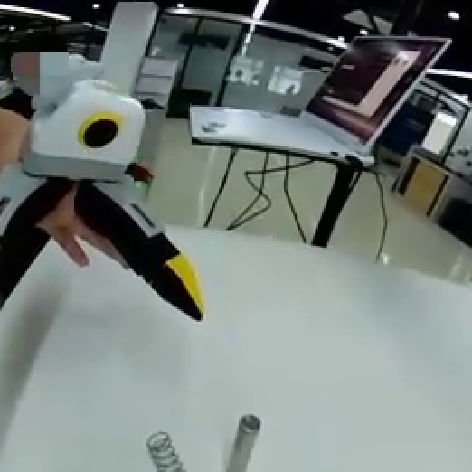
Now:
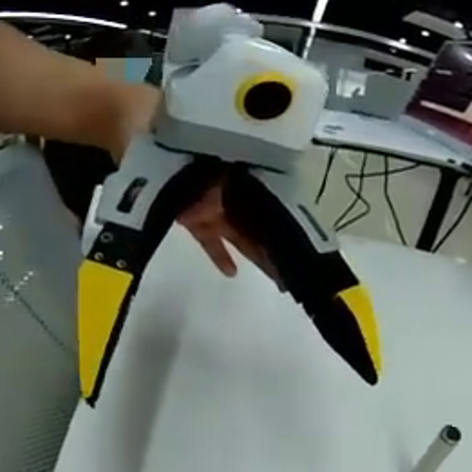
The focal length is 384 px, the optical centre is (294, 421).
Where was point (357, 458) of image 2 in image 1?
[184, 451]
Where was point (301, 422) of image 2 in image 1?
[135, 418]
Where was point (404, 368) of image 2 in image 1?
[252, 360]
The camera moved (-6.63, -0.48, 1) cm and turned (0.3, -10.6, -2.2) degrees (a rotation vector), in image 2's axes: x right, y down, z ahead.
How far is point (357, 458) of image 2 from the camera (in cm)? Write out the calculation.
Match in image 1: (184, 451)
Lens distortion: small
With the camera's turn undone = (184, 451) rotated by (-0.3, 10.6, 2.2) degrees = (257, 449)
Shift in x = 257 − 357 = -100 px
Pixels from centre = 257 − 294 = -37 px
Depth = (focal length × move right − pixels from centre × move ahead) / shift = (384 × (-6.63) − (-37) × 1) / (-100) = (-2545.92 − (-37)) / (-100) = -2508.92 / (-100) = 25.1 cm
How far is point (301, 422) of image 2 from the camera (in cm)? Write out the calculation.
Match in image 1: (135, 418)
Lens distortion: too large to triangulate
Depth by eye ≈ 25.3 cm
